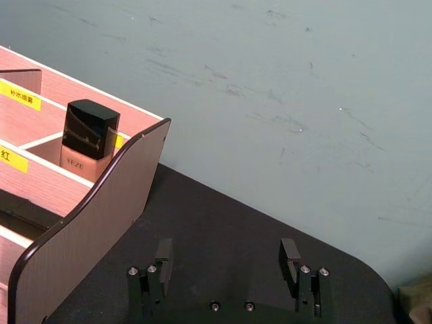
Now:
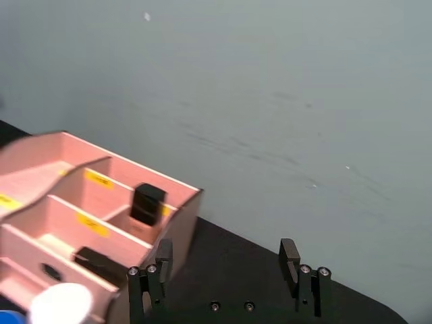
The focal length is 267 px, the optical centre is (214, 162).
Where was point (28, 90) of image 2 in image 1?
out of view
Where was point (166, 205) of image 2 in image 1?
[118, 133]
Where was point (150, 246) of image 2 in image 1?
[93, 185]
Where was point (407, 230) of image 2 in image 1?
[392, 183]
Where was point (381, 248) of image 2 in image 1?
[362, 202]
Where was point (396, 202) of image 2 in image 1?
[387, 152]
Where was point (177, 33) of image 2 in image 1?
out of view
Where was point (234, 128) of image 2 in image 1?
[210, 54]
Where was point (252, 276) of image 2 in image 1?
[223, 230]
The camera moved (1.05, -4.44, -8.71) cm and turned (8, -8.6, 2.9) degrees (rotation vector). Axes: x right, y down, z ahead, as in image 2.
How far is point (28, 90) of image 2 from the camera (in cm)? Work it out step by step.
Same point in image 1: out of view, so can't triangulate
Estimated depth ≈ 70.9 cm
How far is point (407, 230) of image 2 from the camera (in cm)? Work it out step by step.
Same point in image 1: (392, 183)
Lens distortion: small
Without the rotation = (392, 183) rotated by (-8, 8.6, -2.9) degrees = (464, 215)
Shift in x = 464 - 407 = 57 px
Pixels from centre = 464 - 214 = 250 px
Depth = (focal length * move right - pixels from centre * move ahead) / shift = (267 * 1.05 - 250 * (-8.71)) / 57 = (280.35 - (-2177.5)) / 57 = 2457.85 / 57 = 43.1 cm
